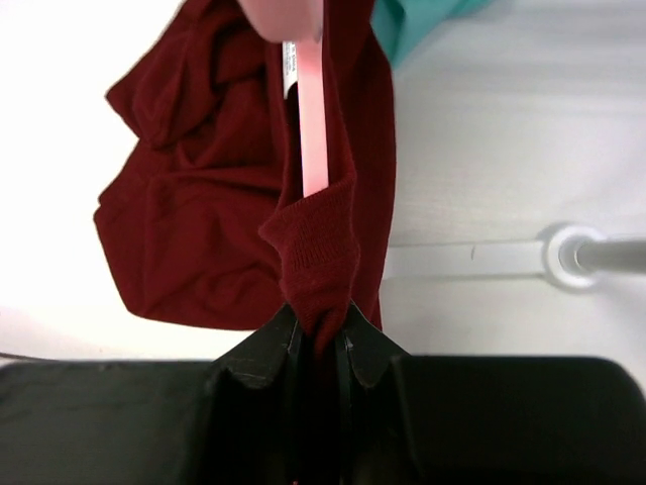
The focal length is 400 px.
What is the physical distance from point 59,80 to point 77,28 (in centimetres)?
5.8

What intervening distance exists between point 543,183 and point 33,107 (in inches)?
20.73

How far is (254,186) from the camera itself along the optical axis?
0.374m

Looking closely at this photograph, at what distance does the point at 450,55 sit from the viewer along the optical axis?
371mm

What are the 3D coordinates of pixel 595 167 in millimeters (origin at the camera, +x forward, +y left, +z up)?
(357, -250, 67)

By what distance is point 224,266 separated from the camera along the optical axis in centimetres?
39.4

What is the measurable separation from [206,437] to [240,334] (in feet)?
1.238

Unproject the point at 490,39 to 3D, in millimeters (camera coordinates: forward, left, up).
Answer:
(366, -159, 187)

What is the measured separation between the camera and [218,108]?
0.374m

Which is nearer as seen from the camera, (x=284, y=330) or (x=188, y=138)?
(x=284, y=330)

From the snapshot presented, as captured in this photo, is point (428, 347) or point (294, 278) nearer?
point (294, 278)

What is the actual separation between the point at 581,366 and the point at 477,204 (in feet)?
1.189

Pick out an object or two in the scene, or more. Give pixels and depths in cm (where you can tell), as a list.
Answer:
- hanger (314,136)
- t-shirt (217,193): 38.4 cm

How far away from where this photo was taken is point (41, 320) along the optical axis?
429 millimetres

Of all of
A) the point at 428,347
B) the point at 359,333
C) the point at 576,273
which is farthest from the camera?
the point at 428,347

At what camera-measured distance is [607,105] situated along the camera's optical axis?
355 millimetres

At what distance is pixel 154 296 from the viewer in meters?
0.398

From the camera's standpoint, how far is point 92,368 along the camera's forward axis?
1.34 inches
